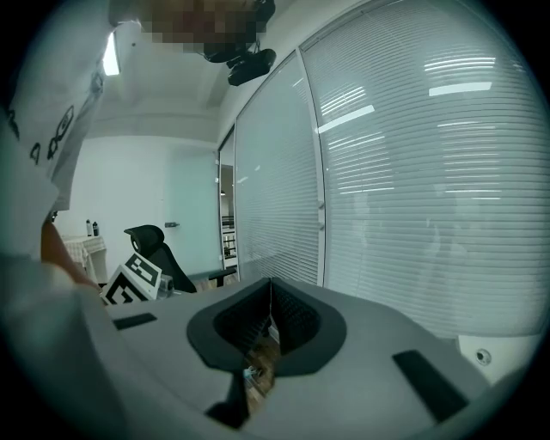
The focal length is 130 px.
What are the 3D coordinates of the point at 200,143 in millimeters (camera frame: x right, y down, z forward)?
(-1346, -1304, 1944)

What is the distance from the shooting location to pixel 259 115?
0.956 m

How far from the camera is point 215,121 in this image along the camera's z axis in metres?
2.062

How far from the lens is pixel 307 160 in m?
0.620

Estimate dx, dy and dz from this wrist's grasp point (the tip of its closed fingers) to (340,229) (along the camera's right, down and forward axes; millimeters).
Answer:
(278, -3, 404)

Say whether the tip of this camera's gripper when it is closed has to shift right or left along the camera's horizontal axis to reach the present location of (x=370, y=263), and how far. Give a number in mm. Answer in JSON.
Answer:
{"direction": "right", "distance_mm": 366}

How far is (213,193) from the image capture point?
211.5cm

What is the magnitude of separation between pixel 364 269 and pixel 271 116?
3.610 ft

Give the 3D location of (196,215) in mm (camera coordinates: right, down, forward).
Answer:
(-1321, -29, 1952)

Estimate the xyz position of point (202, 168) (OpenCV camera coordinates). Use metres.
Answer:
(-1.275, -0.848, 1.989)

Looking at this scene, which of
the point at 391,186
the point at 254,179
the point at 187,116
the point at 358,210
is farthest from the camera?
the point at 187,116

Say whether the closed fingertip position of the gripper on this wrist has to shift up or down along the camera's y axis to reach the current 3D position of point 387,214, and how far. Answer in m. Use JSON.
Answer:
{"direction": "up", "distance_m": 0.062}

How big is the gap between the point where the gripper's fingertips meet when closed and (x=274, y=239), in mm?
774

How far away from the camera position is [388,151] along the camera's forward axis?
1.107ft

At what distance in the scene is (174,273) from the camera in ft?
2.332

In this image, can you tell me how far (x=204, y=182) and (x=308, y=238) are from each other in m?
2.080

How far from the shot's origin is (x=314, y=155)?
583 mm

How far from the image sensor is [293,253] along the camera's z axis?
2.406 feet

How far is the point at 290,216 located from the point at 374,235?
1.454 ft

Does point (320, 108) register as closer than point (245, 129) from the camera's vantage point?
Yes

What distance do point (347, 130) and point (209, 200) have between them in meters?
2.182

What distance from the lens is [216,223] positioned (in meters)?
2.152

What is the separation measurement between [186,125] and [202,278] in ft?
9.029

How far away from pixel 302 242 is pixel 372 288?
1.268ft

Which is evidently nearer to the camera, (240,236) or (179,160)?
(240,236)

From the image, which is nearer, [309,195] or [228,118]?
[309,195]

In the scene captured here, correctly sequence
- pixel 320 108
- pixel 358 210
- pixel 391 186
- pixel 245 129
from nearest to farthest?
pixel 391 186 → pixel 358 210 → pixel 320 108 → pixel 245 129
